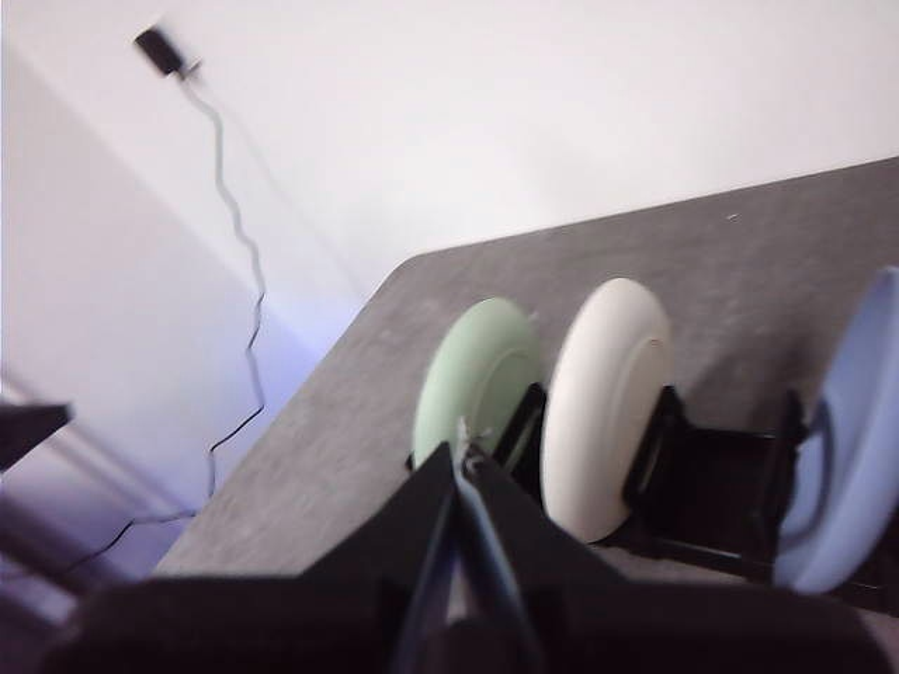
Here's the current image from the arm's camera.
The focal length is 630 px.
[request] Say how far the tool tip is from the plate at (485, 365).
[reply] about 0.383 m
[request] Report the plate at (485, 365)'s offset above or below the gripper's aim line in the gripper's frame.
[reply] down 0.138 m
